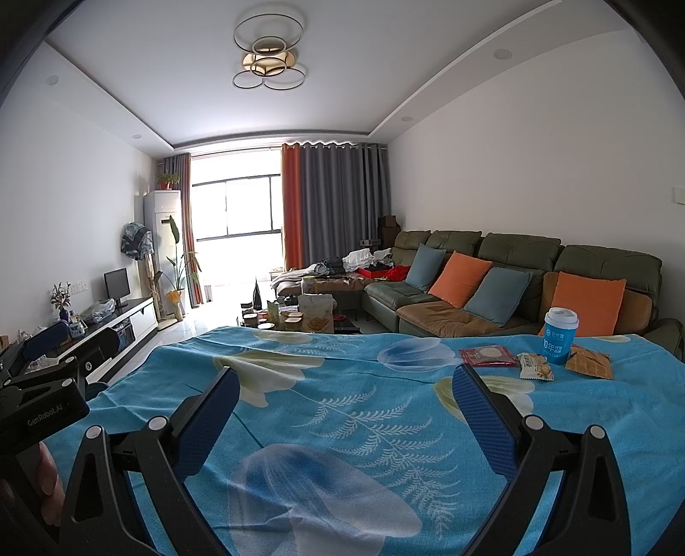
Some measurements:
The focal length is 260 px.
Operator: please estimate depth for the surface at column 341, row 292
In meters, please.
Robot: 2.47 meters
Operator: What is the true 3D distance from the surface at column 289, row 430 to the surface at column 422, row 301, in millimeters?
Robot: 1705 millimeters
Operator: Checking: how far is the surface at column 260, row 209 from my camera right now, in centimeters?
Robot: 376 centimeters
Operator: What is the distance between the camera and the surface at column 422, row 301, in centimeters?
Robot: 182 centimeters
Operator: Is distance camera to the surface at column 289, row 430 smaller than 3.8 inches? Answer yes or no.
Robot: No
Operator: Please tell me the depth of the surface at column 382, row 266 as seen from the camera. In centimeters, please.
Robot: 291 centimeters
